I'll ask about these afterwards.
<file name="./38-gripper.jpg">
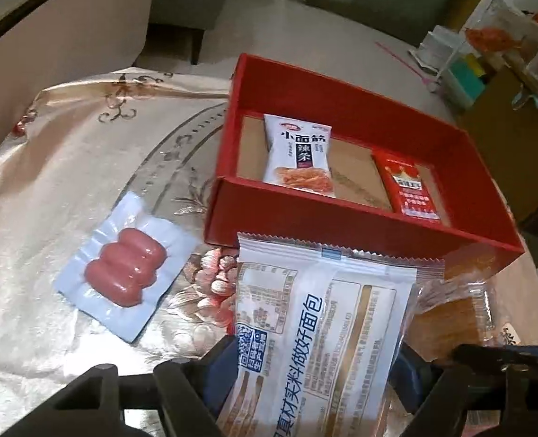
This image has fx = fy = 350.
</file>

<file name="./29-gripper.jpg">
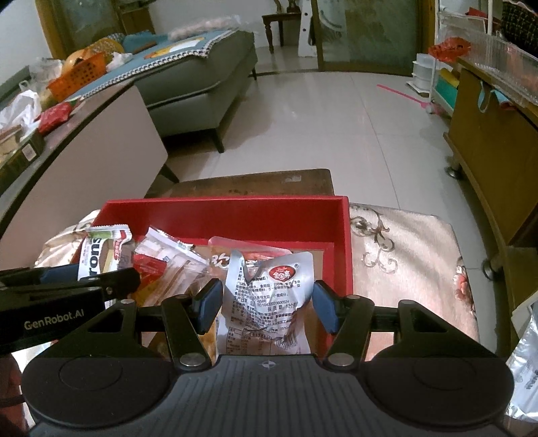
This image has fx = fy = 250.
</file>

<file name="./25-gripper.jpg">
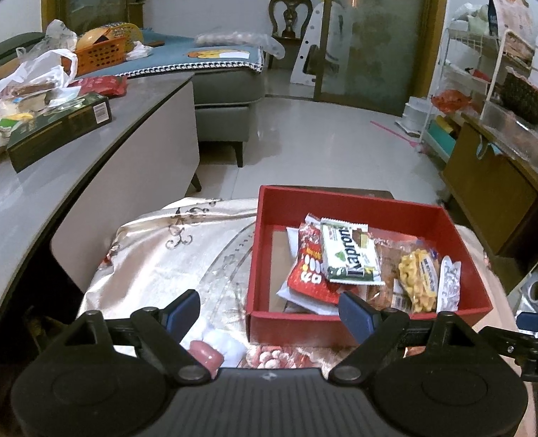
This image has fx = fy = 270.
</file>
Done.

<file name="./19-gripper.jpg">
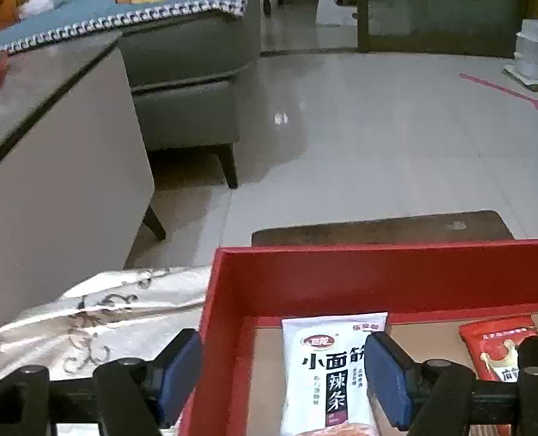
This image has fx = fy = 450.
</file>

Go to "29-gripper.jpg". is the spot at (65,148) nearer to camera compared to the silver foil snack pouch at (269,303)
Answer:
nope
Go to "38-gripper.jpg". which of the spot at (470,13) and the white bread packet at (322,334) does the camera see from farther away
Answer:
That would be the spot at (470,13).
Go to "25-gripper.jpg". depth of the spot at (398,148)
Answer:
126.4 centimeters.
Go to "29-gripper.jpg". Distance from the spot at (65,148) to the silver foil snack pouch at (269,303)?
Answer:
Just about 50.4 centimeters.
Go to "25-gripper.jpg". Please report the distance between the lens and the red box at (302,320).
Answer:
20.8 centimeters or so.
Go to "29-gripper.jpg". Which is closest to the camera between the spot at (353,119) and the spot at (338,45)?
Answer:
The spot at (353,119) is in front.
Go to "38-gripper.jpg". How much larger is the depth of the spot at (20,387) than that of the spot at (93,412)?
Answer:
9.7 centimeters behind.
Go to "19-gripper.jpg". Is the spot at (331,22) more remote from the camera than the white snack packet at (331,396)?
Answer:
yep
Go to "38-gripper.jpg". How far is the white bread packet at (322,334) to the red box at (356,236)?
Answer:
They're about 13.3 centimeters apart.
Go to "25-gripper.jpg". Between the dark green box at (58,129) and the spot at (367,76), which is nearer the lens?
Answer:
I'd say the dark green box at (58,129).
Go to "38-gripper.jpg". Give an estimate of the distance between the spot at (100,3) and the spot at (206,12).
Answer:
44.3 centimeters or so.
